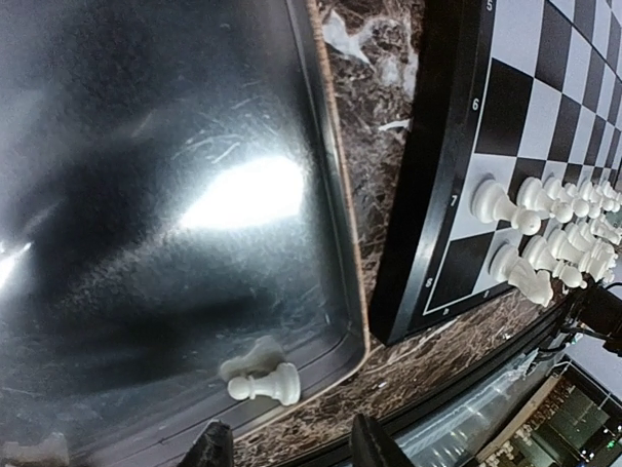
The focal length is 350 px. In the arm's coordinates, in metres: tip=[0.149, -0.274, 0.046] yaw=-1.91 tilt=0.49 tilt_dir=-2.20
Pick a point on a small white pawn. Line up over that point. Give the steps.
Small white pawn: at (280, 385)
Spot straight below the gripper: (247, 359)
Gap right in the picture ≈ 0.007 m
Gap up in the picture ≈ -0.008 m
Picture right, in the arm's axes = (cos(yaw), sin(yaw)) = (cos(-1.91), sin(-1.91)) = (-0.333, -0.943)
Picture up, in the arm's axes = (-sin(yaw), cos(yaw)) = (0.943, -0.333)
Move = gap right × picture right + gap up × picture up = 0.007 × (-0.333, -0.943) + (-0.008) × (0.943, -0.333) = (-0.010, -0.004) m
New position = tip + move = (0.149, -0.274) + (-0.010, -0.004) = (0.139, -0.278) m
Distance to move = √((-0.010)² + (-0.004)²) = 0.011 m
Already lined up (within 0.02 m)? 0.011 < 0.02, so yes
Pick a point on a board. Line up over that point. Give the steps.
Board: at (532, 87)
Spot straight below the gripper: (247, 359)
Gap right in the picture ≈ 0.110 m
Gap up in the picture ≈ 0.091 m
Picture right, in the arm's axes = (cos(yaw), sin(yaw)) = (cos(-1.91), sin(-1.91)) = (-0.333, -0.943)
Picture up, in the arm's axes = (-sin(yaw), cos(yaw)) = (0.943, -0.333)
Move = gap right × picture right + gap up × picture up = 0.110 × (-0.333, -0.943) + 0.091 × (0.943, -0.333) = (0.049, -0.134) m
New position = tip + move = (0.149, -0.274) + (0.049, -0.134) = (0.198, -0.408) m
Distance to move = √(0.049² + (-0.134)²) = 0.143 m
Already lined up (within 0.02 m)? 0.143 ≥ 0.02, so no
